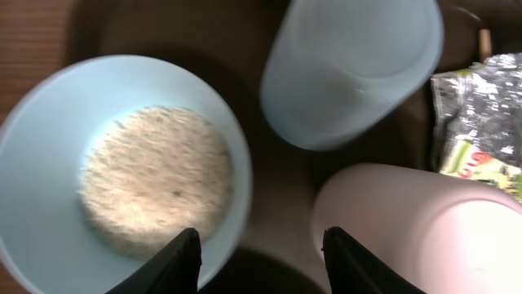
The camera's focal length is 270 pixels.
Operator: How far from the tips of my gripper is the white bowl at (59, 258)?
Robot: about 4.3 inches
